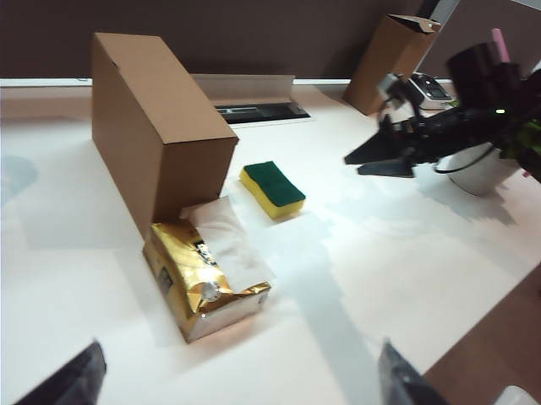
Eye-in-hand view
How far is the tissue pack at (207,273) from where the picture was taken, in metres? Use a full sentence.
From the viewpoint of this photo, the tissue pack at (207,273) is 0.427 m away.
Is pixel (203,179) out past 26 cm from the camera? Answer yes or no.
Yes.
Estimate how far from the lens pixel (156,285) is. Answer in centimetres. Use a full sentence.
From the viewpoint of this photo, pixel (156,285) is 46.7 cm away.
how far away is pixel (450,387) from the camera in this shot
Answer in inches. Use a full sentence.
The camera is separated from pixel (450,387) by 58.5 in.
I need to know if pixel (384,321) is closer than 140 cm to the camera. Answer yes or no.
Yes.
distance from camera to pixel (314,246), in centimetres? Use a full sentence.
Pixel (314,246) lies at roughly 61.6 cm from the camera.
